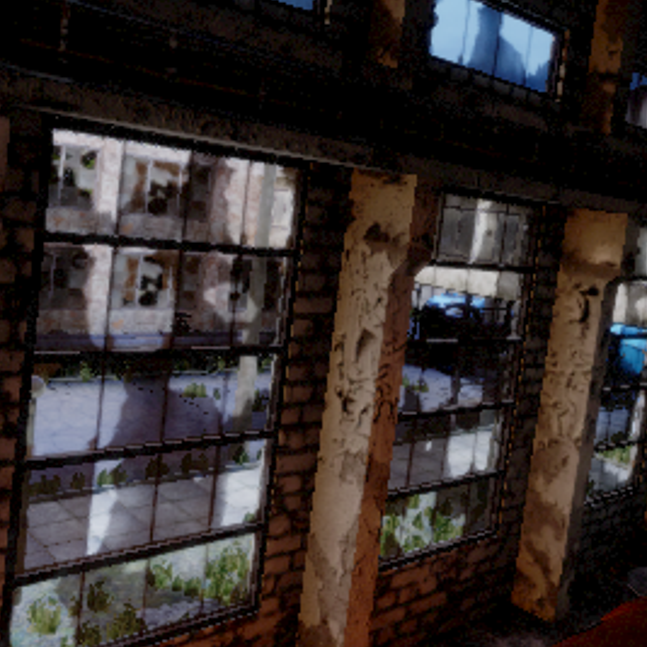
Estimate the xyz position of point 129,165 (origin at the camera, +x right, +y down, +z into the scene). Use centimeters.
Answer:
(-900, -751, 3651)

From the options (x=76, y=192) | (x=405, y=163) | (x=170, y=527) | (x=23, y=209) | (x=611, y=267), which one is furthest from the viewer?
(x=76, y=192)

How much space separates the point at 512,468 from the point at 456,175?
543cm

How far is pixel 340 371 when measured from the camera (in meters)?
8.95

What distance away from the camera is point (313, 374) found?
8.98m

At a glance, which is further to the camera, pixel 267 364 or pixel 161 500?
pixel 267 364

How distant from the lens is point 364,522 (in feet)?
28.9

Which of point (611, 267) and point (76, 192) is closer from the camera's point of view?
point (611, 267)

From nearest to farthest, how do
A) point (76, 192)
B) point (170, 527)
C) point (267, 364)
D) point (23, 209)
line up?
point (23, 209), point (170, 527), point (267, 364), point (76, 192)

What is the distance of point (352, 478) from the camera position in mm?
8810

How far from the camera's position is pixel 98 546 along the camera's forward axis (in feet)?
46.6

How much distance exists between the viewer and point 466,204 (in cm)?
2342

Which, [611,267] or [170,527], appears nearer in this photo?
[611,267]

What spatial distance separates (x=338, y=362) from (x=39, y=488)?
9767 mm

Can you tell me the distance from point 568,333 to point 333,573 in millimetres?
5255

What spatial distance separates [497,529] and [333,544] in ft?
13.1

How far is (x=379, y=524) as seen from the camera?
29.4ft

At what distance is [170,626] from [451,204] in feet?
58.3

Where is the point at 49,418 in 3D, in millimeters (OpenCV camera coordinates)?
(-7300, 2464, 21428)

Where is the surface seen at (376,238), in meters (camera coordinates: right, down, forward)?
(0.61, -0.96, 8.48)

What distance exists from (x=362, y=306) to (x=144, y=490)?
10037 millimetres

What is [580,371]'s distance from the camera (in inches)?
456

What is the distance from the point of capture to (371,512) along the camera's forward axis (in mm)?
8853
